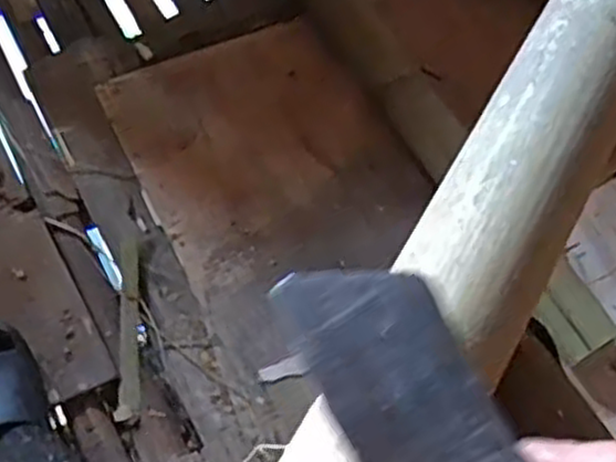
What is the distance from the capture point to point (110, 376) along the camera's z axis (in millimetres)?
979

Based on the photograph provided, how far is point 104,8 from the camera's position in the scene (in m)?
1.311

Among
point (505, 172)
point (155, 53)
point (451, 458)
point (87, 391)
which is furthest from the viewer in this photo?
point (155, 53)

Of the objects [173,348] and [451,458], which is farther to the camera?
[173,348]

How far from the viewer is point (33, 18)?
127.5cm

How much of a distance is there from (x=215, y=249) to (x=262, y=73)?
279mm

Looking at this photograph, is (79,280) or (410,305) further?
(79,280)

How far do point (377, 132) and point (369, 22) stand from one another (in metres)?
0.161

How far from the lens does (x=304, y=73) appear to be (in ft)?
3.831

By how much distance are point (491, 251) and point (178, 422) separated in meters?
0.679

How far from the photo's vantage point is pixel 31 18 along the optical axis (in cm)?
127.5

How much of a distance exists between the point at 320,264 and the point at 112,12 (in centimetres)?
56.7

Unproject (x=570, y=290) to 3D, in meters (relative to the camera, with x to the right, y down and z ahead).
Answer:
(0.324, 0.073, 0.996)

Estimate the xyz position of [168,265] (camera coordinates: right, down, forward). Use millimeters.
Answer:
(-178, 45, 1049)

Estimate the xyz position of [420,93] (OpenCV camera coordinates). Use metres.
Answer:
(0.155, -0.189, 1.115)

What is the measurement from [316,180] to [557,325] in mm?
362

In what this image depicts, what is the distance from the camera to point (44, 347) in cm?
98.1

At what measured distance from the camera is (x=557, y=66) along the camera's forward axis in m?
0.430

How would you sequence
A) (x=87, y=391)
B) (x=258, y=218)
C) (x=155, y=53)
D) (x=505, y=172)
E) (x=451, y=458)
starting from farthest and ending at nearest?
1. (x=155, y=53)
2. (x=258, y=218)
3. (x=87, y=391)
4. (x=505, y=172)
5. (x=451, y=458)

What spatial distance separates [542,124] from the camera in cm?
41.4

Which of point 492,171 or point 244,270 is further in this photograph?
point 244,270

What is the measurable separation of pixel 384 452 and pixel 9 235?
83.9cm

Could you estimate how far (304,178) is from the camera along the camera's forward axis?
1099mm
